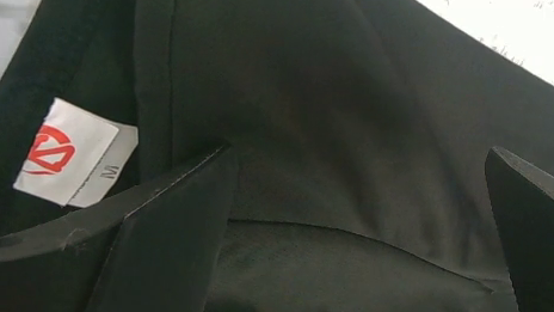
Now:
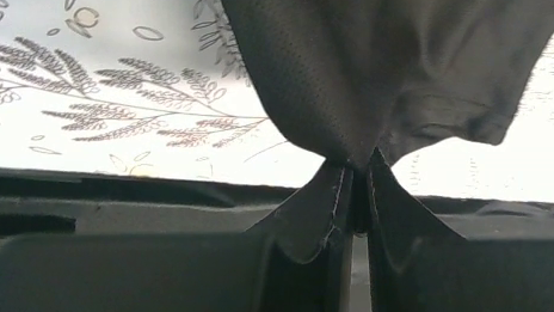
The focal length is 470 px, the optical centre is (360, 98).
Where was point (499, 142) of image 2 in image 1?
out of view
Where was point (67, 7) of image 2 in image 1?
out of view
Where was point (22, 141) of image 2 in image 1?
out of view
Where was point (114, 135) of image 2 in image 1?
out of view
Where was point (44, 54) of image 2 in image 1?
out of view
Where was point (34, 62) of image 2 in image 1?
out of view
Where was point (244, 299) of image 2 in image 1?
on the gripper
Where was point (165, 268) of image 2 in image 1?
on the gripper
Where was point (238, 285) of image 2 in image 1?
on the gripper
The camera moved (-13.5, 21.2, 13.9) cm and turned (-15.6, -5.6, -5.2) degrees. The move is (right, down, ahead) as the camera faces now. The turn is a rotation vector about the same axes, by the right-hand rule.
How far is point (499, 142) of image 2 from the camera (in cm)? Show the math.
Match in image 1: out of view, so can't triangulate
Estimated depth ≈ 23.6 cm
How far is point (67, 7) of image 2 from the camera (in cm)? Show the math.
Match in image 1: out of view, so can't triangulate
Estimated depth ≈ 12.6 cm
